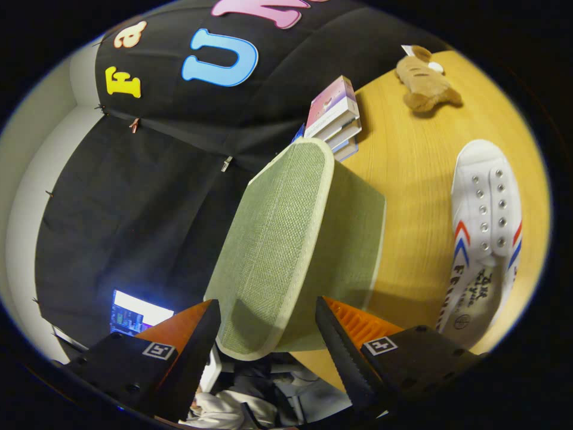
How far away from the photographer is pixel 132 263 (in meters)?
0.773

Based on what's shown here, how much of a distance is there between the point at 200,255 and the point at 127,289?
50.7 centimetres

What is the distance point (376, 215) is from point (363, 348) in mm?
240

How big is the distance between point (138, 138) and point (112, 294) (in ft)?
3.520

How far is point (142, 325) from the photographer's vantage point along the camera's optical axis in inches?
25.30

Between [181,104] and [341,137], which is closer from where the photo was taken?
[341,137]

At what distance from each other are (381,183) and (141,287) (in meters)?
1.161

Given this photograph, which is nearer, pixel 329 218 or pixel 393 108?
pixel 329 218

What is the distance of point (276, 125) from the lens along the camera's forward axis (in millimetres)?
856

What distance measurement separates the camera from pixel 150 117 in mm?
796

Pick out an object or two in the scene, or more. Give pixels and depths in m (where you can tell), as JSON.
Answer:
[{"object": "lit screen", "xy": [138, 313], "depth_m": 0.650}, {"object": "wooden table", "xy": [407, 161], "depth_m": 0.275}, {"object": "brown plush toy", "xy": [425, 80]}, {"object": "green fabric storage box", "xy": [347, 239], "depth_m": 0.230}]

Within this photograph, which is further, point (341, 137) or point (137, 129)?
point (137, 129)

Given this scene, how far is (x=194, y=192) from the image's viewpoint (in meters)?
0.986

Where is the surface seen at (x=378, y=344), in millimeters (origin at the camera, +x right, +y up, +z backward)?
(45, -67, -64)

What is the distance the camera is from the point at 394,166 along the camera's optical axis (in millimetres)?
301

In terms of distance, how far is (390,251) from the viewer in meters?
0.251

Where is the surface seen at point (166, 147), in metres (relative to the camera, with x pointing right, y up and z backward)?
(-0.694, 0.466, -0.933)

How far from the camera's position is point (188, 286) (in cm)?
89.1
